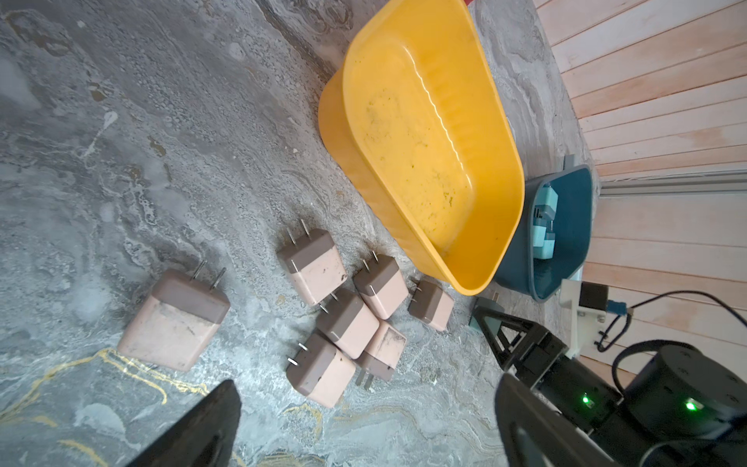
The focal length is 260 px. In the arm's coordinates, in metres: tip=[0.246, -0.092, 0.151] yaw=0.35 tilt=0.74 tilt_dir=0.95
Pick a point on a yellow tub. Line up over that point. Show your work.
Yellow tub: pixel (416, 132)
Spot straight below the gripper: (261, 296)
Error right in the picture: about 0.162 m
Error up in the picture: about 0.142 m
Picture right, in the arm's axes = (cos(yaw), sin(yaw)) = (cos(0.35), sin(0.35)) = (0.939, 0.343)
Picture up, in the arm's axes = (-sin(yaw), cos(yaw)) = (-0.343, 0.939)
Move = error right * picture right + error up * picture up = 0.162 * (0.939, 0.343) + 0.142 * (-0.343, 0.939) = (0.103, 0.189) m
New position = tip + move = (0.246, -0.092) + (0.103, 0.189) = (0.349, 0.097) m
Distance to move = sqrt(0.103^2 + 0.189^2) = 0.215 m
Lined up before the move (within 0.02 m)? 0.215 >= 0.02, so no
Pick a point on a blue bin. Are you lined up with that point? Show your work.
Blue bin: pixel (525, 274)
Spot straight below the gripper: (261, 296)
Error right in the picture: about 0.319 m
Error up in the picture: about -0.015 m, ignoring height (the point only appears above the landing spot because of the viewpoint)
Picture right, in the arm's axes = (cos(yaw), sin(yaw)) = (cos(0.35), sin(0.35)) = (0.939, 0.343)
Picture up, in the arm's axes = (-sin(yaw), cos(yaw)) = (-0.343, 0.939)
Move = error right * picture right + error up * picture up = 0.319 * (0.939, 0.343) + (-0.015) * (-0.343, 0.939) = (0.305, 0.095) m
New position = tip + move = (0.246, -0.092) + (0.305, 0.095) = (0.551, 0.003) m
Distance to move = sqrt(0.305^2 + 0.095^2) = 0.319 m
Lined up (within 0.02 m)? 0.319 >= 0.02, so no
